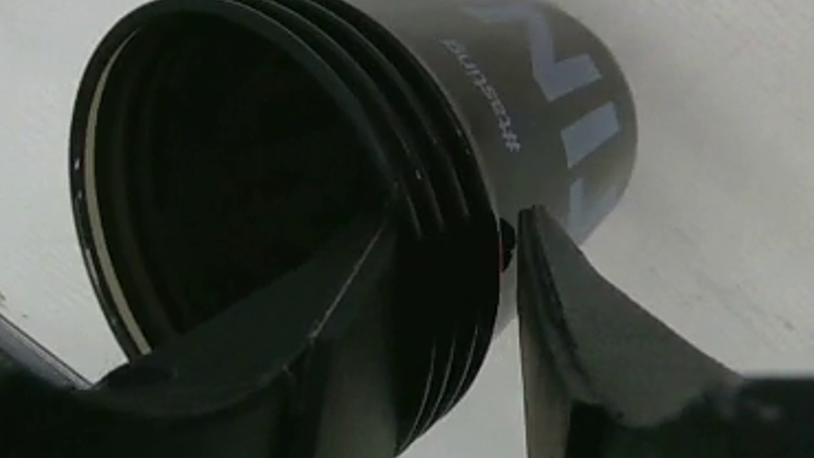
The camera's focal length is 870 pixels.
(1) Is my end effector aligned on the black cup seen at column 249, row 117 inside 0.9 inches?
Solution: No
